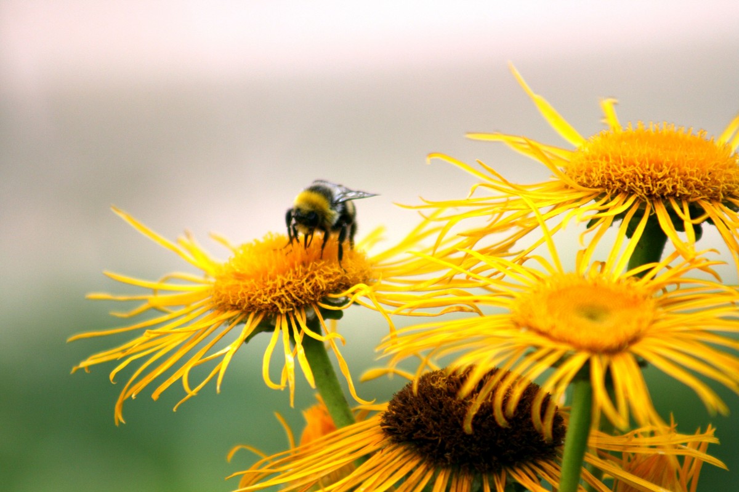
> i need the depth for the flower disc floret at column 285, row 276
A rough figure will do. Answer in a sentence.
In camera coordinates, the flower disc floret at column 285, row 276 has a depth of 0.21 m.
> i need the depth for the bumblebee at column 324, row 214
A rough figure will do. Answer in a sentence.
In camera coordinates, the bumblebee at column 324, row 214 has a depth of 0.24 m.
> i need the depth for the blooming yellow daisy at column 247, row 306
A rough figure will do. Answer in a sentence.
In camera coordinates, the blooming yellow daisy at column 247, row 306 has a depth of 0.21 m.
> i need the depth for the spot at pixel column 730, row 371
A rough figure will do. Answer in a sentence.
In camera coordinates, the spot at pixel column 730, row 371 has a depth of 0.15 m.
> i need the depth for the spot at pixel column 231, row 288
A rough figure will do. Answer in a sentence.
In camera coordinates, the spot at pixel column 231, row 288 has a depth of 0.21 m.
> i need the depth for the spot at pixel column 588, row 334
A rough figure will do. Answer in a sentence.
In camera coordinates, the spot at pixel column 588, row 334 has a depth of 0.16 m.
